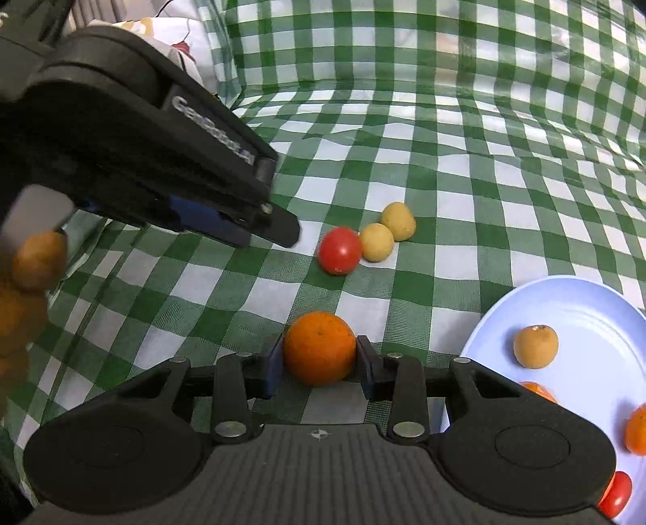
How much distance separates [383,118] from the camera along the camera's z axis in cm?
33.1

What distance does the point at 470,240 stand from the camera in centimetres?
21.2

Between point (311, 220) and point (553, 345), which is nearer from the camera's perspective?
point (553, 345)

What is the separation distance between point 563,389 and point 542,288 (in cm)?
6.6

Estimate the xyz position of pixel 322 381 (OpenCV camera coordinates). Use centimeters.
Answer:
(0.1, 4.7, 12.3)

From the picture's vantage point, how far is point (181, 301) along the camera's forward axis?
0.201 meters

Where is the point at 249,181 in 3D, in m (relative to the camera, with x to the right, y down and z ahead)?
(-0.021, -0.027, 0.087)

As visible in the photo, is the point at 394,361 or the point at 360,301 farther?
the point at 360,301

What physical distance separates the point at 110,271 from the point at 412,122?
35.9cm

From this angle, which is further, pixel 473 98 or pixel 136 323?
pixel 473 98

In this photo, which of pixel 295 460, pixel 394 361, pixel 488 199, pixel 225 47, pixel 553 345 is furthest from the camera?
pixel 225 47

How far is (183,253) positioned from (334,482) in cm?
22.4

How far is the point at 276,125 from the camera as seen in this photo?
33.7 centimetres

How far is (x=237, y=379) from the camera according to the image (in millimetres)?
79

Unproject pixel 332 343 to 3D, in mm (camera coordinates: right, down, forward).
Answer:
(5, 30, 122)

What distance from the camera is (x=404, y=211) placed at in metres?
0.216

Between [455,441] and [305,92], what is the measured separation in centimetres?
48.7

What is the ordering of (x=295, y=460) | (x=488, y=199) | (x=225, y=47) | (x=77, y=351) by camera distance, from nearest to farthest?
(x=295, y=460), (x=77, y=351), (x=488, y=199), (x=225, y=47)

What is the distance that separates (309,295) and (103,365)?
161 millimetres

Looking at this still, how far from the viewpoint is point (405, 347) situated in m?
0.168

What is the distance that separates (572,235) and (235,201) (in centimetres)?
26.9

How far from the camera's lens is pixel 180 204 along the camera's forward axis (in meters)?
0.146

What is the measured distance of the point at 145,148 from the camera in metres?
0.066
